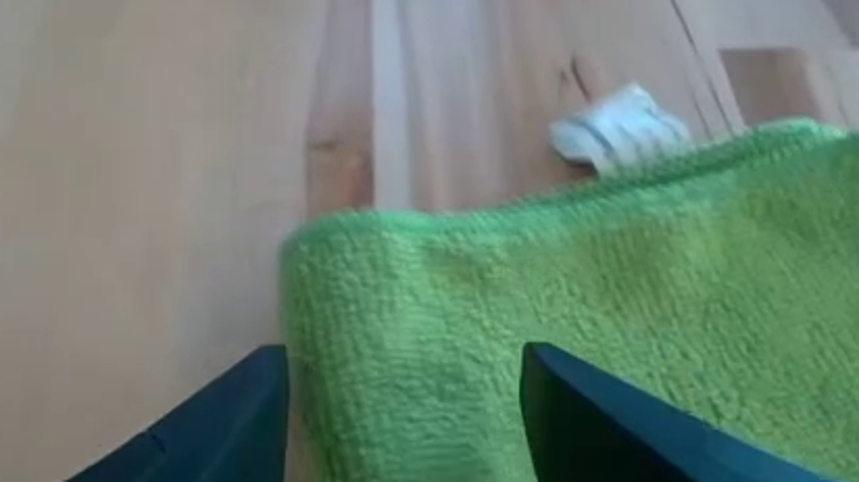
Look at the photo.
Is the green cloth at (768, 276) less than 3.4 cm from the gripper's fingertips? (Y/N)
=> N
